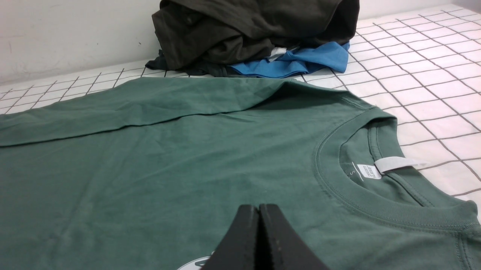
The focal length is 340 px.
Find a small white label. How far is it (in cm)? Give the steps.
Pixel: (368, 170)
Opposite edges: (359, 170), (379, 173)
Size in pixels = √((379 - 359)² + (173 - 170)²) = 20 px
Actual size ≈ 1.9 cm
Depth = focal length × actual size / size in pixels = 340 × 1.9 / 20 = 32.3 cm
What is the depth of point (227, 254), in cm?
8.3
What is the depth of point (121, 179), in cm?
39.4
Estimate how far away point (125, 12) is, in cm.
70.8
